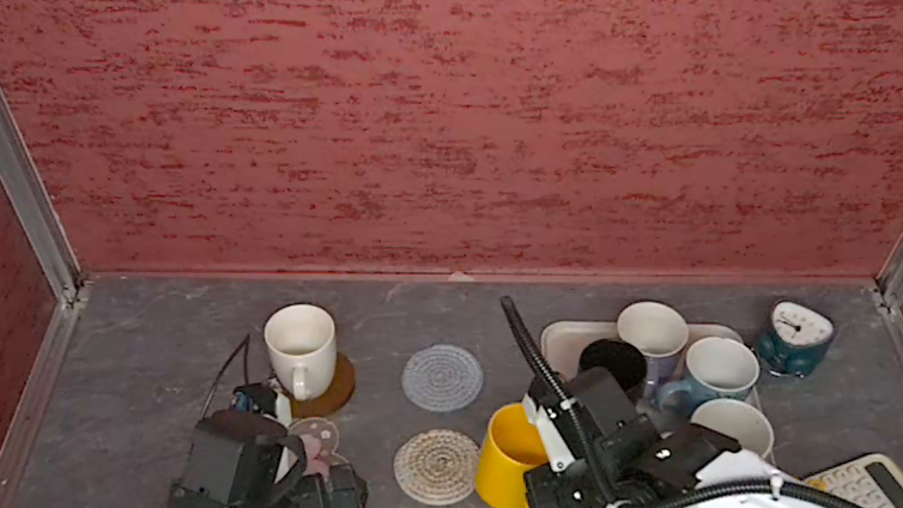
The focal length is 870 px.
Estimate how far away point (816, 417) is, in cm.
109.7
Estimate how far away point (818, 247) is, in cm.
123.2
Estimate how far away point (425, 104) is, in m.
1.044
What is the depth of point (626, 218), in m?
1.184
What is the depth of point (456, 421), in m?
1.096
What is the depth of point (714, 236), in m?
1.205
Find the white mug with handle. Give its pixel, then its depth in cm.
(301, 338), 107.0 cm
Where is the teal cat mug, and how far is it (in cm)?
(794, 343), 111.3 cm
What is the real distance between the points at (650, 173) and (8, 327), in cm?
86.2
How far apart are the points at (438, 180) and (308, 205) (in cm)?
18.2
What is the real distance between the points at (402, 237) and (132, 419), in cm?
43.5
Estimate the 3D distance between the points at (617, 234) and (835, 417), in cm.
37.1
